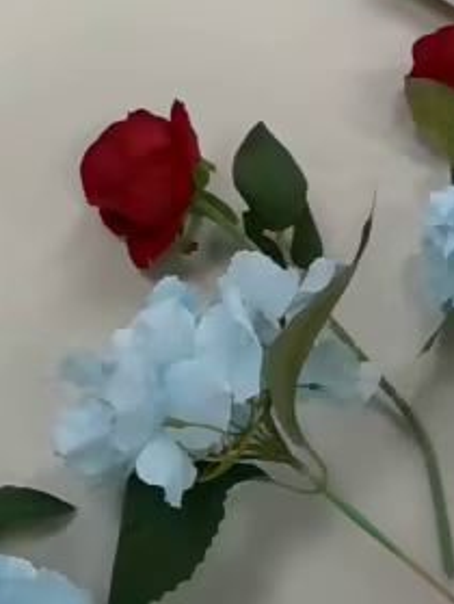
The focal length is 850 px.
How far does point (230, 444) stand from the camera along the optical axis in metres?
0.356

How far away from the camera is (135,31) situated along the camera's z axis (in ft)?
2.018

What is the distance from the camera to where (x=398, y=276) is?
0.547 meters

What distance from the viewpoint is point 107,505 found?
417mm

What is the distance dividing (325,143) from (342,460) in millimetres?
233

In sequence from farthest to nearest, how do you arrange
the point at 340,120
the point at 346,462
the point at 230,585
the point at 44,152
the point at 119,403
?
the point at 340,120 → the point at 44,152 → the point at 346,462 → the point at 230,585 → the point at 119,403

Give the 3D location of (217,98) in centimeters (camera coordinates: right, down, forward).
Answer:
(-0.7, -14.6, 59.8)

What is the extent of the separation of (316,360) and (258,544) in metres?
0.092

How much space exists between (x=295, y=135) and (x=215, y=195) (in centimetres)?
9.0

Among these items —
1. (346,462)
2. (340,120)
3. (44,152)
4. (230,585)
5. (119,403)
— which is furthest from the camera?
(340,120)

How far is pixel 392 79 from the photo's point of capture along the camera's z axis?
658 mm

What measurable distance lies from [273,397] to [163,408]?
48 mm

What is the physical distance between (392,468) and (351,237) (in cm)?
15.4

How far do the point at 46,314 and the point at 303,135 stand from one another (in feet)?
0.782

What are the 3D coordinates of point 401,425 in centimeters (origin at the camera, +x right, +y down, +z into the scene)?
(9.3, 6.5, 48.7)

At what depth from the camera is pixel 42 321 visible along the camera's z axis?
0.462m

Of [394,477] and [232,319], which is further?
[394,477]

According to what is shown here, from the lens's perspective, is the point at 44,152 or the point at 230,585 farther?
the point at 44,152

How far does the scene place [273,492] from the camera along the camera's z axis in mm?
445

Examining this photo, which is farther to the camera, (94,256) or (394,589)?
(94,256)

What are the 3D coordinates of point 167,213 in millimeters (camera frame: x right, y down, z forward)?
(-33, -49, 464)

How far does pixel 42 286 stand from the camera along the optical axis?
0.473 metres

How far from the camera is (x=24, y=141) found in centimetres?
52.8
